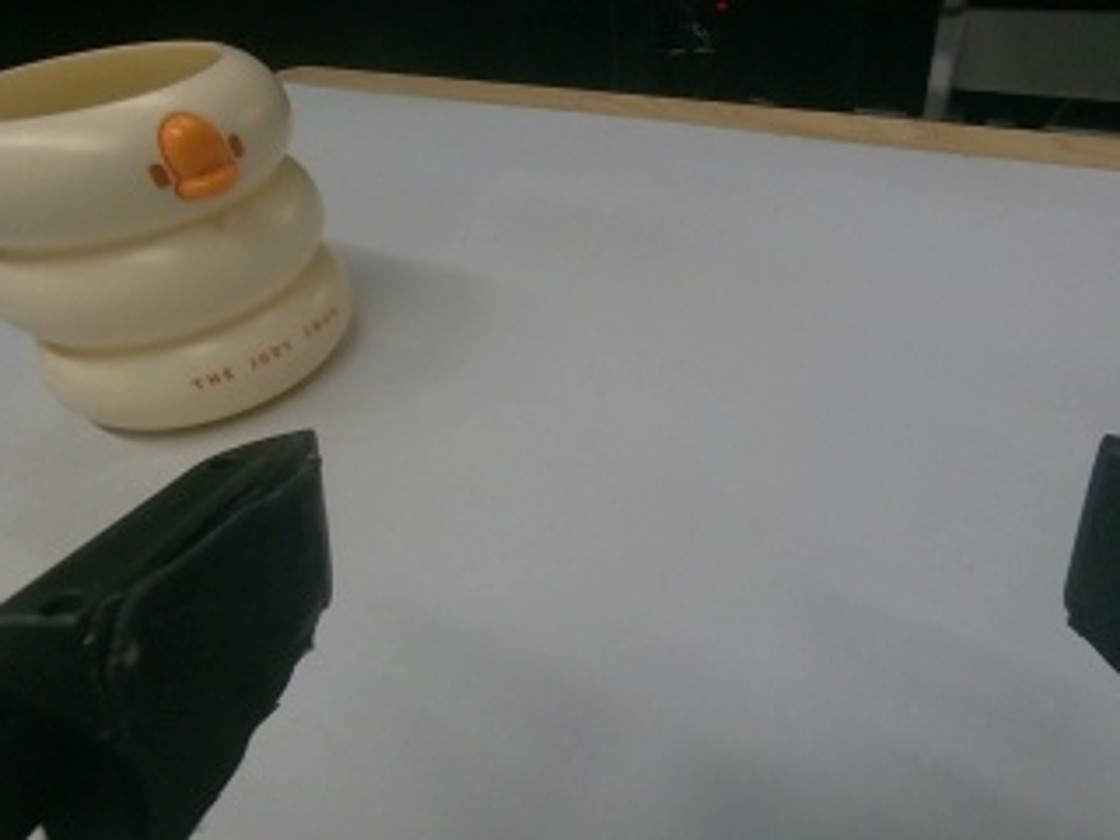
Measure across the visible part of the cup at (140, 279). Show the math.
Real span ≈ 12.6 cm
Edges: (67, 58), (190, 426)
Apparent span = √((190 - 67)² + (426 - 58)²) = 388 px
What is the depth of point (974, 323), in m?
0.257
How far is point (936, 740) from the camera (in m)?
0.150
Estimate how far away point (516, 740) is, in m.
0.158
